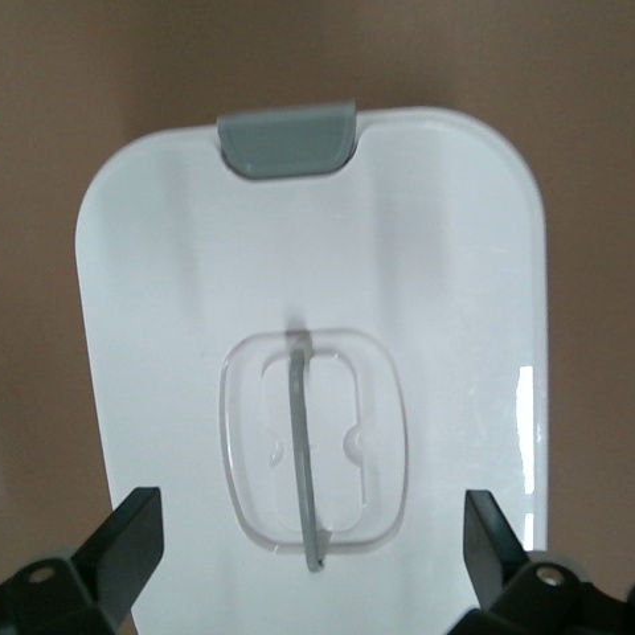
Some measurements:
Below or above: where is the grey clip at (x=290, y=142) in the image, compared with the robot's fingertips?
Above.
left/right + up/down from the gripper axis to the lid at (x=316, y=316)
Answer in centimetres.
0.4 cm left and 5.8 cm up.
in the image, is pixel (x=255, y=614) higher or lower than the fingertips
Lower.
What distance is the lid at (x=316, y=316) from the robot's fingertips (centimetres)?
Approximately 10.7 cm.
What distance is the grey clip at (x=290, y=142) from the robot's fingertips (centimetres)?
Approximately 15.7 cm.
